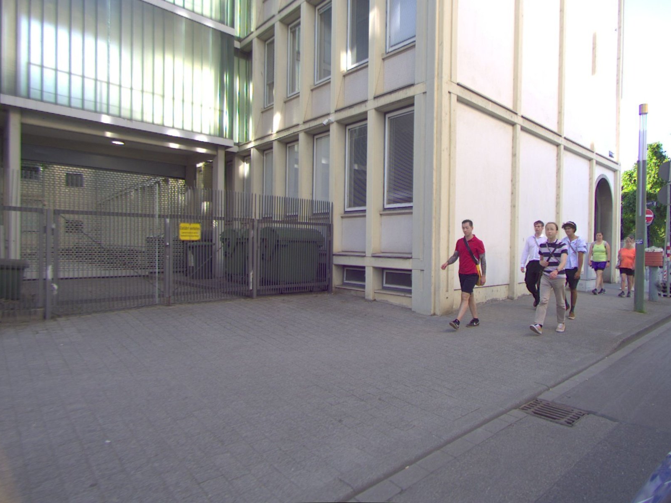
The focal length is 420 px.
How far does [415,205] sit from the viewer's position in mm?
8093

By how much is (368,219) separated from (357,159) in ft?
11.8

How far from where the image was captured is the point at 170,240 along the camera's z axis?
24.3 ft

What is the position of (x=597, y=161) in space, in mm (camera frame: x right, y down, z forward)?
(8592, -2834, 13370)

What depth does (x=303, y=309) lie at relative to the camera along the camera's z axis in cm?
766

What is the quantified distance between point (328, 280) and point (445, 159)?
385 centimetres

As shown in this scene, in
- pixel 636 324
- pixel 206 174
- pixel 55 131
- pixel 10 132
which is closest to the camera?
pixel 636 324

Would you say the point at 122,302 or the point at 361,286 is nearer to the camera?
the point at 122,302

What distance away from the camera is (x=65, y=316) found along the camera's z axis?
647cm

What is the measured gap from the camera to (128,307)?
7242mm

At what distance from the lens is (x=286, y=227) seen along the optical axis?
9073 millimetres

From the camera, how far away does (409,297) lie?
8.36 meters

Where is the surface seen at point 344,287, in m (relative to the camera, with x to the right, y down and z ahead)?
(0.23, 0.82, 9.82)

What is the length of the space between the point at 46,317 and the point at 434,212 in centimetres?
656

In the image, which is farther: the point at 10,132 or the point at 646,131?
the point at 10,132

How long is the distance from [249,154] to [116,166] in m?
4.25

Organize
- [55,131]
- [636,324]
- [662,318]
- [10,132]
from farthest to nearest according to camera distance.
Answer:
[55,131] → [10,132] → [662,318] → [636,324]

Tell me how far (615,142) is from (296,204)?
12.9 m

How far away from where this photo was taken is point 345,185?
10.1 m

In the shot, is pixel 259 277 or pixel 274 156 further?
pixel 274 156

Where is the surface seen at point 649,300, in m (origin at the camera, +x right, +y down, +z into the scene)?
(7.89, 1.19, 10.23)

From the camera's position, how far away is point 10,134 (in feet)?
31.4

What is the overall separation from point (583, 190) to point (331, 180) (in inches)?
334
